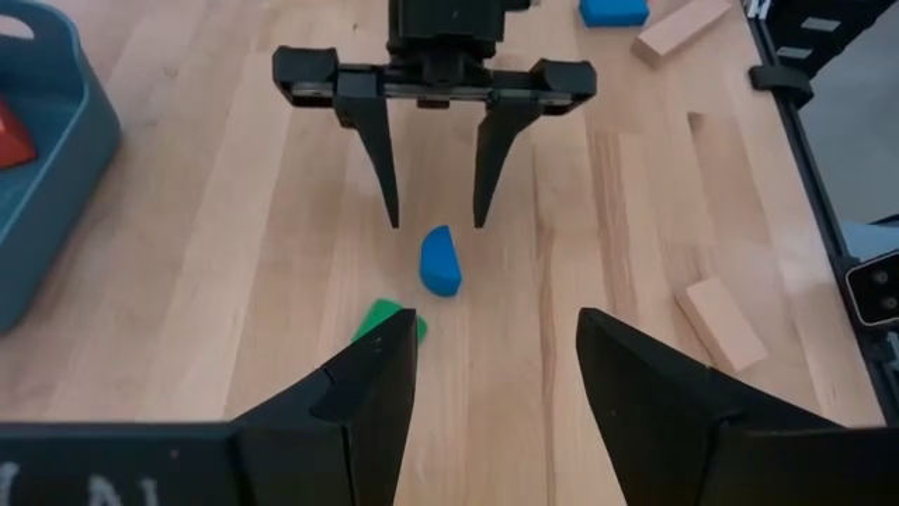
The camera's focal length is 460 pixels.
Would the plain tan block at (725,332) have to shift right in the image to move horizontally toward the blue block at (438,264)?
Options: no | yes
no
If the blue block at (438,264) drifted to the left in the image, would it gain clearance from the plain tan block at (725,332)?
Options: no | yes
yes
